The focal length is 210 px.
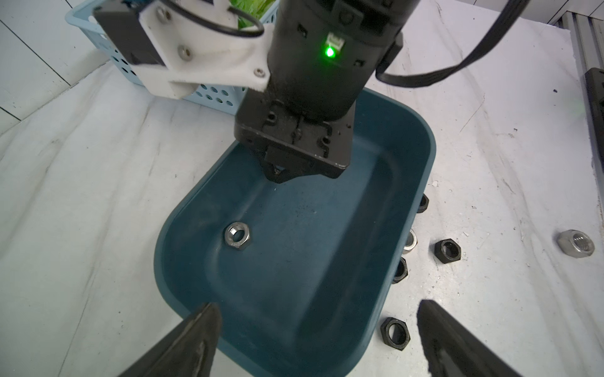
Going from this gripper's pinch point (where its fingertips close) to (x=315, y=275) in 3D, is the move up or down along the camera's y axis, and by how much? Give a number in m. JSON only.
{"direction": "down", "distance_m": 0.027}

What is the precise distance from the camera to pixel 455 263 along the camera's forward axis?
0.215 metres

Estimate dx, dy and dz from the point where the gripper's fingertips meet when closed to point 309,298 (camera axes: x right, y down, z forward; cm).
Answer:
(0.0, 4.3, 9.6)

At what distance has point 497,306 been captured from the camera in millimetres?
199

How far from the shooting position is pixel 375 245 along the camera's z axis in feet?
0.692

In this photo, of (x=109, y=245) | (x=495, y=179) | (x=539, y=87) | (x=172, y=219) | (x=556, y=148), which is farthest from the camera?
(x=539, y=87)

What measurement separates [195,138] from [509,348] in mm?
381

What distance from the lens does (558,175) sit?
26.6 centimetres

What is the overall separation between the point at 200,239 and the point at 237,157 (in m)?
0.075

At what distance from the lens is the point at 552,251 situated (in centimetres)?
22.4

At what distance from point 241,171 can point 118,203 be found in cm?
14.3

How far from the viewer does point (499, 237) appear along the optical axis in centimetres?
22.8

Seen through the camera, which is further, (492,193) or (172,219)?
(492,193)

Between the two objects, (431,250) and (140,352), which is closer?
(140,352)

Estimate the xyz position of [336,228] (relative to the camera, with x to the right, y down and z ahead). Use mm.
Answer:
(28, 39, 221)

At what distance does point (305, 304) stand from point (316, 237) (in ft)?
0.189

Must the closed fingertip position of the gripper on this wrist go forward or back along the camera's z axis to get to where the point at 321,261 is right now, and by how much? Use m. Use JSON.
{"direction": "forward", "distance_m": 0.111}

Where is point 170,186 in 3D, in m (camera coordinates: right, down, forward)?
(-0.155, -0.002, 0.235)

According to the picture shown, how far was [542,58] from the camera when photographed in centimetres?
37.3

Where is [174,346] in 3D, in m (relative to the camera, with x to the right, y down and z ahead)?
(-0.045, 0.049, 0.070)

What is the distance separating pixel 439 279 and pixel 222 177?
224 millimetres

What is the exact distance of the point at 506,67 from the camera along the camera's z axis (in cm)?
35.7

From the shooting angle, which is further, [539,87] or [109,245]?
[539,87]

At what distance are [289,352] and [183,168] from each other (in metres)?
0.211

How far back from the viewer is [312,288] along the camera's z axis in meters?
0.195

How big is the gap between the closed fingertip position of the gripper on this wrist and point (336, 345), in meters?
0.110

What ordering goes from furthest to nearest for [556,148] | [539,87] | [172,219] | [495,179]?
[539,87], [556,148], [495,179], [172,219]
